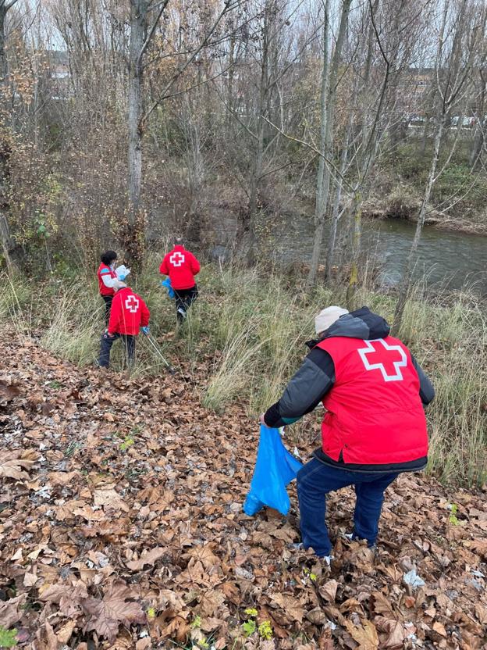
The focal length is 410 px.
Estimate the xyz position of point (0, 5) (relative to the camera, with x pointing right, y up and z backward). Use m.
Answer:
(-4.28, 5.63, -7.21)

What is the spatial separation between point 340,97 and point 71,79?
33.7 ft

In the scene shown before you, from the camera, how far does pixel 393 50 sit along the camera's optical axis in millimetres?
5406

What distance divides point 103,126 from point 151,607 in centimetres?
995

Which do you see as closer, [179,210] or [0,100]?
[0,100]

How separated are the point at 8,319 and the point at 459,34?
724cm

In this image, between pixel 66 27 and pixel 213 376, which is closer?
pixel 213 376

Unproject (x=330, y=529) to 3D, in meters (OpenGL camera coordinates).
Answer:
(0.64, -1.50, -3.02)

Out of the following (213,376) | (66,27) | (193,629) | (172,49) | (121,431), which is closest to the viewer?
(193,629)

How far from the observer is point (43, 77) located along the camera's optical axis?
16281 mm

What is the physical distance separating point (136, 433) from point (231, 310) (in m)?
3.74

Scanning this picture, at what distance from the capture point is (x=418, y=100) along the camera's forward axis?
9.20 m

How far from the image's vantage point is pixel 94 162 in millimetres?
8477

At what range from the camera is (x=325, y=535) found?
8.82 feet

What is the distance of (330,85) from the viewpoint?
297 inches

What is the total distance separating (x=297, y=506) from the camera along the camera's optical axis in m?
3.22

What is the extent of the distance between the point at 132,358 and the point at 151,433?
207 cm

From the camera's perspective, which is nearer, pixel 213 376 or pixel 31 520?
pixel 31 520

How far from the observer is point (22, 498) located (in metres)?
2.75

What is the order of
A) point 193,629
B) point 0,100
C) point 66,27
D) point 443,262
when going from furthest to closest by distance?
point 66,27 > point 443,262 > point 0,100 > point 193,629

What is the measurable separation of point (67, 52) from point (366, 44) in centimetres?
1473

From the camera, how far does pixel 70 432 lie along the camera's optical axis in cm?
361

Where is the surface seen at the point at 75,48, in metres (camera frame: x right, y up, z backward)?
(-6.56, 10.76, -15.97)
